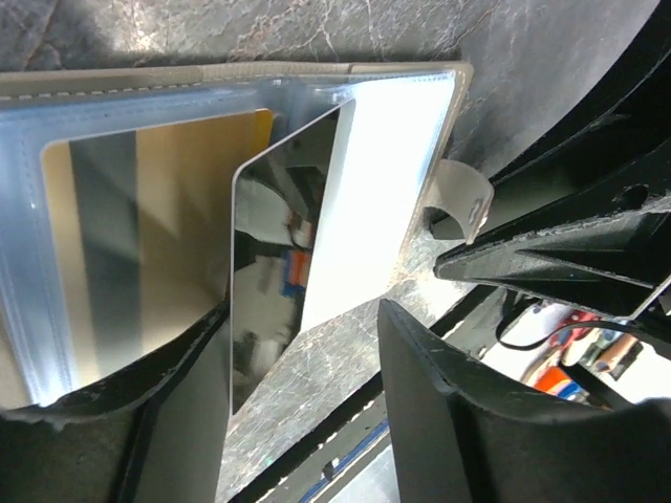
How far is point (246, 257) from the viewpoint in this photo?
0.125 metres

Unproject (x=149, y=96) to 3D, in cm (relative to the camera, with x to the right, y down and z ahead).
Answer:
(-4.0, -3.3, 9.4)

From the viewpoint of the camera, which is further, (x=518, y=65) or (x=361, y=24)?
(x=518, y=65)

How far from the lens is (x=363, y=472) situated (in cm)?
39.6

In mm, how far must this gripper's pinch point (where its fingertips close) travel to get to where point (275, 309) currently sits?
11

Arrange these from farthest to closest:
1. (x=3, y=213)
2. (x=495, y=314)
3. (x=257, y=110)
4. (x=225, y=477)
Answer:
(x=495, y=314) > (x=225, y=477) > (x=257, y=110) > (x=3, y=213)

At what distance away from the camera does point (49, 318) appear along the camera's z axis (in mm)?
103

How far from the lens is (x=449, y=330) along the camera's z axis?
337mm

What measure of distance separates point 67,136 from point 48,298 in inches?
1.50

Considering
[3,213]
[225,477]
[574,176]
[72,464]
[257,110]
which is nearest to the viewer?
[72,464]

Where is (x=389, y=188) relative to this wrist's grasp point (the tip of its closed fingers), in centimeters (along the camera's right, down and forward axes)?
(2.9, -4.2, 1.6)

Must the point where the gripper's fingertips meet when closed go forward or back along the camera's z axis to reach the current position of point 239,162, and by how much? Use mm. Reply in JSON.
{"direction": "back", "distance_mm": 30}

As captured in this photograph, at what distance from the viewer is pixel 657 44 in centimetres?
15.5

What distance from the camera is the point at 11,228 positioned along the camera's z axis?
0.285 feet

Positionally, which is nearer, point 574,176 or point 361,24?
point 361,24

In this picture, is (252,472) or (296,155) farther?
(252,472)

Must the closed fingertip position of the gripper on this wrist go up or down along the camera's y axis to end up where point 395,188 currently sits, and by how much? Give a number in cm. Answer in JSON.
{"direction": "up", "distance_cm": 4.2}

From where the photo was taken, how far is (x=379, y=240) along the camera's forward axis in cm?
18.4

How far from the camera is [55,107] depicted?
3.25 inches

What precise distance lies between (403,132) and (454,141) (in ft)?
0.159

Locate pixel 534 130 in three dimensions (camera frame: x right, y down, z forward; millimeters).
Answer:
(100, -61, 234)

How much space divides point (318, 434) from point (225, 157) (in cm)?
22.7

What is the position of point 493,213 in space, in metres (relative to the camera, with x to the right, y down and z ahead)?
(0.068, -0.017, 0.199)

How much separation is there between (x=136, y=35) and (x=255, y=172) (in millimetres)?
39

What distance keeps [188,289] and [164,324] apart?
0.041ft

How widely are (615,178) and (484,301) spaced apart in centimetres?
20.6

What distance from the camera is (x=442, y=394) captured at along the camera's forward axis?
0.077 m
